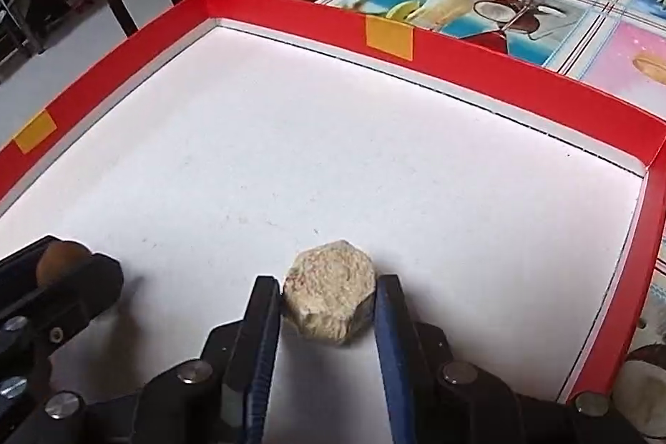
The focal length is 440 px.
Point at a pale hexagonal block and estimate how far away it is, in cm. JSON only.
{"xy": [330, 301], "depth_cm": 11.2}
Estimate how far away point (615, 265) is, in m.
0.12
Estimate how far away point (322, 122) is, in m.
0.18
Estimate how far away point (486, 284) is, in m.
0.12
